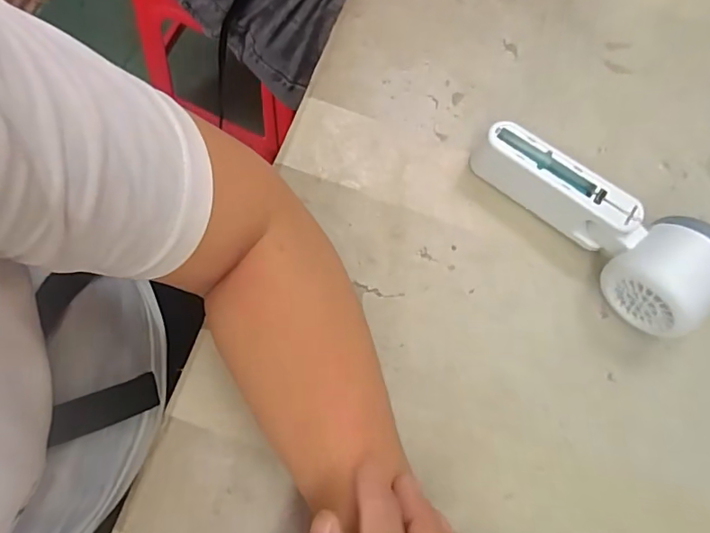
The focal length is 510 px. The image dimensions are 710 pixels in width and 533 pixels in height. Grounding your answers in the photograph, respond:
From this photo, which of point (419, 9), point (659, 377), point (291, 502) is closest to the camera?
point (291, 502)

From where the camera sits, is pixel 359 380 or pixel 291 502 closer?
pixel 359 380

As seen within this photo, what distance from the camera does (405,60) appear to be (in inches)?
14.65

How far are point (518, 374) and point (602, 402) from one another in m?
0.056

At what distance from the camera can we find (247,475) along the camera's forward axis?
293 mm

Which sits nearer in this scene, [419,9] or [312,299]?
[312,299]

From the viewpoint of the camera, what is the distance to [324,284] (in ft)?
0.840

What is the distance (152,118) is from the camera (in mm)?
202

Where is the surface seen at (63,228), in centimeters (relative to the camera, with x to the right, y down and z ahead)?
(-10.9, -1.4, 18.5)

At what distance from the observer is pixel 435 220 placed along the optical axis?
0.346 meters

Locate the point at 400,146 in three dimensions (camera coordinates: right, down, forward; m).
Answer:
(0.031, -0.083, 0.356)

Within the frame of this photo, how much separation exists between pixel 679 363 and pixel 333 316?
24.0 cm

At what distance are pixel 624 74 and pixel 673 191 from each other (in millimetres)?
93

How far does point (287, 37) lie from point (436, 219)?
349 mm

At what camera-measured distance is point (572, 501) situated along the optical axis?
0.316m

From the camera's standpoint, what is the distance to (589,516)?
12.40 inches

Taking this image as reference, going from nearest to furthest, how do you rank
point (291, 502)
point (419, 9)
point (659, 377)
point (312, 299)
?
point (312, 299) < point (291, 502) < point (659, 377) < point (419, 9)

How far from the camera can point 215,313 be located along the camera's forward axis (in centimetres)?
27.2

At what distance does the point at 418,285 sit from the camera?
13.07 inches

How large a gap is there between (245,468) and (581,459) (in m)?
0.204

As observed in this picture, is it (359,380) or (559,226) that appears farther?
(559,226)

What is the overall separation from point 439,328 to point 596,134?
184mm

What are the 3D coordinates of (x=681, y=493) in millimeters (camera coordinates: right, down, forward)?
(195, 136, 320)
